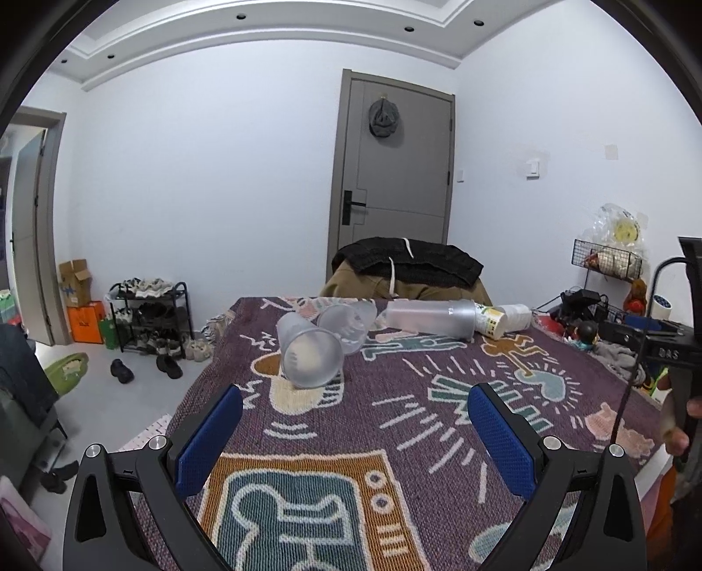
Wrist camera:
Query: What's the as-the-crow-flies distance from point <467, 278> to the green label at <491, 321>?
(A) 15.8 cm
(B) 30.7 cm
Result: (B)
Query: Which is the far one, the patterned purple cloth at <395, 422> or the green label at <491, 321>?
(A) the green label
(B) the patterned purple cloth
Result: (A)
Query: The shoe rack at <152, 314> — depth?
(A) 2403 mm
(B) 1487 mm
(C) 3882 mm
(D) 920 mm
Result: (B)
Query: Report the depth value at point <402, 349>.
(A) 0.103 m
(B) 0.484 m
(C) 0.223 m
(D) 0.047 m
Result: (B)
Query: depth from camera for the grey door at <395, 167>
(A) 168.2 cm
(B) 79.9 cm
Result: (A)
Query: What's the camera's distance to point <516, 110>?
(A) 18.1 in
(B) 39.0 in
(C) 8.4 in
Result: (B)
